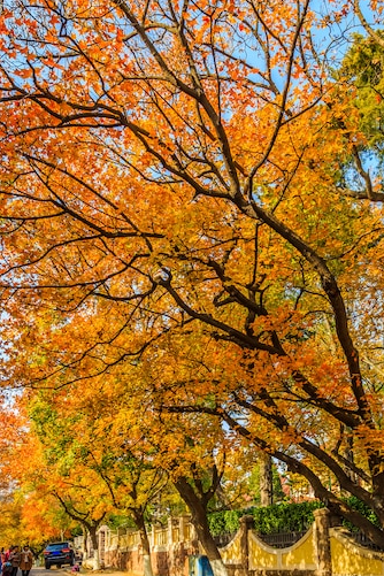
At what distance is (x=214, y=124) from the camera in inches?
318

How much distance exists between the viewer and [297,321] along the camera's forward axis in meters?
11.4

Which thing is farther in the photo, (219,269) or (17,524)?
(17,524)

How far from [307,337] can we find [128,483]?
8.91m

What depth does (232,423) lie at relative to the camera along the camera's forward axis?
13.1 m

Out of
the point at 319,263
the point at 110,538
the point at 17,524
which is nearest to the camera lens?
the point at 319,263

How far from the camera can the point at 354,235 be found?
1398 centimetres

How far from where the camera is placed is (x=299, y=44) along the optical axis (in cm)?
990

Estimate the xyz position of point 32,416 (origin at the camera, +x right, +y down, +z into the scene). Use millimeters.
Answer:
(-5369, 4340, 23774)

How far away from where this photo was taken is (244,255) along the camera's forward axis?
11768 mm

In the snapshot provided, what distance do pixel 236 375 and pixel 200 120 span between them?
4302 millimetres

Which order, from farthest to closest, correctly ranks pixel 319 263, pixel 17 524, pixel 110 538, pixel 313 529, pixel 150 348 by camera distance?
pixel 17 524
pixel 110 538
pixel 313 529
pixel 150 348
pixel 319 263

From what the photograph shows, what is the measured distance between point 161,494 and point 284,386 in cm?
2465

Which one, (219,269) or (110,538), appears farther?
(110,538)

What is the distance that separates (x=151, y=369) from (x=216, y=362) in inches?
61.2

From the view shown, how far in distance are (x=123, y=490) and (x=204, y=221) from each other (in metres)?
16.1

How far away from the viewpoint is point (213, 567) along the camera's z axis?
16829 mm

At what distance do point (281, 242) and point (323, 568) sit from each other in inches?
310

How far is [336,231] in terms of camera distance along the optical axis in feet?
43.5

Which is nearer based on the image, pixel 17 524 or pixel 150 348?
pixel 150 348

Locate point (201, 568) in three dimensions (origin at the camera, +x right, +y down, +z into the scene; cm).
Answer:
(25, 710, 1789)

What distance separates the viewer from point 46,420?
22.8 m

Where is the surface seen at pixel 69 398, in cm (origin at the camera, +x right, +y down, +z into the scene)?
(-313, 282, 1801)
